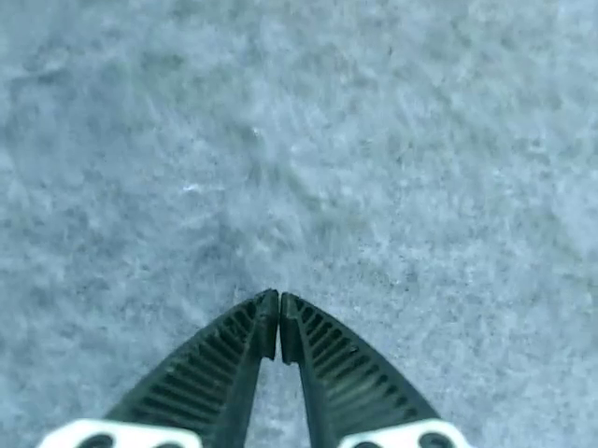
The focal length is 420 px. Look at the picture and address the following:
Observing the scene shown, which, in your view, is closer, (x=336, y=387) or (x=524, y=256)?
(x=336, y=387)

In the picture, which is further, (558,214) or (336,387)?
(558,214)

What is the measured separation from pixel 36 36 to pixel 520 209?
0.179 m

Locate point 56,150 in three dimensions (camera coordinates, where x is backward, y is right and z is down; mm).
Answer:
(-141, -84, -25)

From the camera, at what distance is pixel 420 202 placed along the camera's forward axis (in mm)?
144

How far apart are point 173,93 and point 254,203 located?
0.048 m

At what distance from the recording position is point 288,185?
14.3 cm

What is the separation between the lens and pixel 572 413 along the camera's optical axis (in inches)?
5.28

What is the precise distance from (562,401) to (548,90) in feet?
0.353

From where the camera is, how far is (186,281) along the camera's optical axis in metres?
0.136

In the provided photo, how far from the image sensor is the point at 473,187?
14.6 centimetres

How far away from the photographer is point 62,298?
5.23 inches

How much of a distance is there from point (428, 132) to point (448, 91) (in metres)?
0.018

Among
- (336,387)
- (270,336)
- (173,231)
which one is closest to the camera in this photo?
(336,387)

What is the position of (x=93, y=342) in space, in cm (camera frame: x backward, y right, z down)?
(-13.1, -6.7, 3.7)

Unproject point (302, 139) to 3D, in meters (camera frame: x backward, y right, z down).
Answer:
(-0.146, -0.003, -0.030)

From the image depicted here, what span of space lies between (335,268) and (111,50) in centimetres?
10.9

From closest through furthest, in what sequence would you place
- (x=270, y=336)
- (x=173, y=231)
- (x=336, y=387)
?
(x=336, y=387), (x=270, y=336), (x=173, y=231)

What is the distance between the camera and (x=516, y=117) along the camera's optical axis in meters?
0.151

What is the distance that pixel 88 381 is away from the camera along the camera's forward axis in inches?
5.09

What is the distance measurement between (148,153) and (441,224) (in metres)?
0.102

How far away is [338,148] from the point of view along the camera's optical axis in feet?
0.478

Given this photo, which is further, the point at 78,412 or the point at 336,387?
the point at 78,412
